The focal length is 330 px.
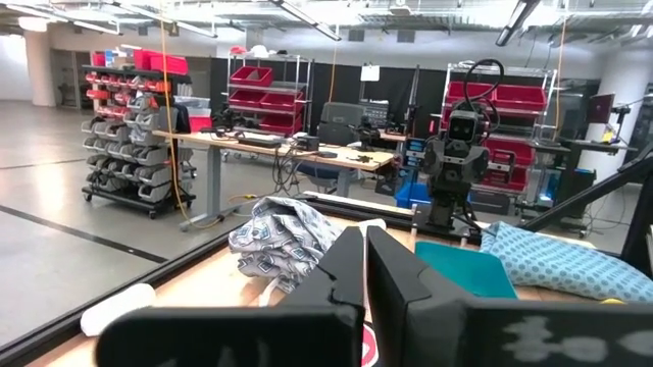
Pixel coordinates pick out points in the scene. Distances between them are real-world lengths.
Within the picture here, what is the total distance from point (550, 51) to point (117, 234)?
5.401 meters

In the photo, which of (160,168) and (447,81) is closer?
(160,168)

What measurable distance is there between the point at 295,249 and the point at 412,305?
0.401 meters

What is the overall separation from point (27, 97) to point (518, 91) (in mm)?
7014

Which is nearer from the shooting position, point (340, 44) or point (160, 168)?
point (160, 168)

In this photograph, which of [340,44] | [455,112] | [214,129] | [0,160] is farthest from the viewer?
[340,44]

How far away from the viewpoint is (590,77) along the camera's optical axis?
4.153 metres

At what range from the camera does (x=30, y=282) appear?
1768 mm

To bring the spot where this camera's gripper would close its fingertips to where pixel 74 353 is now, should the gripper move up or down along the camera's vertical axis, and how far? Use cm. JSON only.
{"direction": "down", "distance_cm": 15.0}

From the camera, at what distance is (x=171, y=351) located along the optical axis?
1.45 inches

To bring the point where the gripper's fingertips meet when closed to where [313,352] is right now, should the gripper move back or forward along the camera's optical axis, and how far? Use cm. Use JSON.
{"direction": "back", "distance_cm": 7.3}

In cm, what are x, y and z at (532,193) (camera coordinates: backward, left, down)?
(-385.0, -238.1, 8.0)

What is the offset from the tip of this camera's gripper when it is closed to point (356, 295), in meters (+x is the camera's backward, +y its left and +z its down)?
(0.047, 0.005, 0.002)

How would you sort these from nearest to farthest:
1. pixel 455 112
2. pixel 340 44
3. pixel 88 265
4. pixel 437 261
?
pixel 437 261, pixel 455 112, pixel 88 265, pixel 340 44

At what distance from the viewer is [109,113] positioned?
2844mm

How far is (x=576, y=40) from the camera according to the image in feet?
13.886

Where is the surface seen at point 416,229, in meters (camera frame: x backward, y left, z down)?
(-0.738, -0.196, 0.097)

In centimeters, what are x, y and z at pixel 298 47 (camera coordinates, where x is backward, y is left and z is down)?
(-509.1, 47.7, -215.0)

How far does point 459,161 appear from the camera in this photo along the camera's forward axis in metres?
0.568

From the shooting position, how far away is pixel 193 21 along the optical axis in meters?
5.276

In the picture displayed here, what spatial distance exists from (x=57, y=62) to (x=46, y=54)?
167mm

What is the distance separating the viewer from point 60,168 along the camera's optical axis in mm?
3792

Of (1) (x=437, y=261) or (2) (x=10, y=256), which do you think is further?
(2) (x=10, y=256)

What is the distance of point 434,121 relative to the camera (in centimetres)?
403.6

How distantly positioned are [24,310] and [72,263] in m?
0.465

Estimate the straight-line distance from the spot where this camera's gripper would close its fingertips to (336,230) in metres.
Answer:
0.435

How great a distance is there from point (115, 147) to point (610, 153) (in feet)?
15.300
